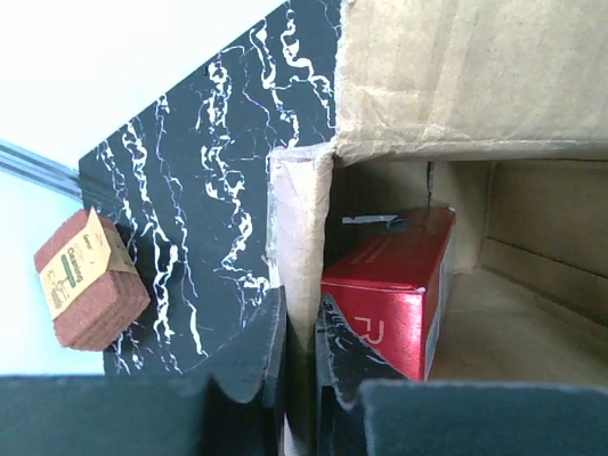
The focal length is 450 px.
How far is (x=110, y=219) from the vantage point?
0.62 meters

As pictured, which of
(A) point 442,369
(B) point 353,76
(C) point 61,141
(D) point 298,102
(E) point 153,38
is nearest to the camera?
(B) point 353,76

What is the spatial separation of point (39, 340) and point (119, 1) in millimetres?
410

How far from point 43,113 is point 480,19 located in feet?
2.11

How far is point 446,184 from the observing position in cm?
31.4

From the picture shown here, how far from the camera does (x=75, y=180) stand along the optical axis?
2.248ft

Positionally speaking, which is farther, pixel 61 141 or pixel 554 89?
pixel 61 141

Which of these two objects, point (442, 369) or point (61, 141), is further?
point (61, 141)

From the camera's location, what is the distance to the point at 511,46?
100mm

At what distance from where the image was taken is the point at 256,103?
1.792ft

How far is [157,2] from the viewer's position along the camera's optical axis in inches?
20.73

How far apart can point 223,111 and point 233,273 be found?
0.706ft

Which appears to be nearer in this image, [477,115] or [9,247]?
[477,115]

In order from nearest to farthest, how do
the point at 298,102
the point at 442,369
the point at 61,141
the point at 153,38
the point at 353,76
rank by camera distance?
the point at 353,76 < the point at 442,369 < the point at 298,102 < the point at 153,38 < the point at 61,141

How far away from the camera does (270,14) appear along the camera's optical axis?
58.0cm

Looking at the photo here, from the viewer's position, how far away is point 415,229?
0.784 ft

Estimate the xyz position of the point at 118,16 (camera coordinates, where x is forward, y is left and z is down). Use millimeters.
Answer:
(524, 216, -246)

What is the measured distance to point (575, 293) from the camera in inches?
9.35

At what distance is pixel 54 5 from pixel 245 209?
0.30 meters

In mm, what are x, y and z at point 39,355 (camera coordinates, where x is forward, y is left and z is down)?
(525, 317, 152)

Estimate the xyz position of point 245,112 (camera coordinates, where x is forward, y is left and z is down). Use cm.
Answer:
(55.0, 7.1, -14.1)

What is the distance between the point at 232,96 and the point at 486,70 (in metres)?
0.51

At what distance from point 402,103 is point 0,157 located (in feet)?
2.19
